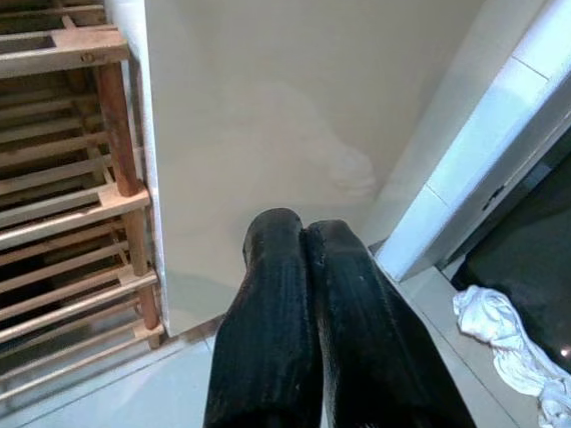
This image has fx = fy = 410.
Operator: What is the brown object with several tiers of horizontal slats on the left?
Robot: A wooden slatted rack.
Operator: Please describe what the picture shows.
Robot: Two black gripper fingers point toward a plain cream surface, with a slatted wooden rack on the left, a pale tiled floor below, and a crumpled white cloth beside a dark area on the right.
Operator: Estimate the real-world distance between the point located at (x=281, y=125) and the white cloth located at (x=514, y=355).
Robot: 845 millimeters.
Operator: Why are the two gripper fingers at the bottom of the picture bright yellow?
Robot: The gripper fingers are black, not bright yellow.
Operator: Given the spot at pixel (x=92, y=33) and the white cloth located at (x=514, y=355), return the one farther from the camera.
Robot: The white cloth located at (x=514, y=355).
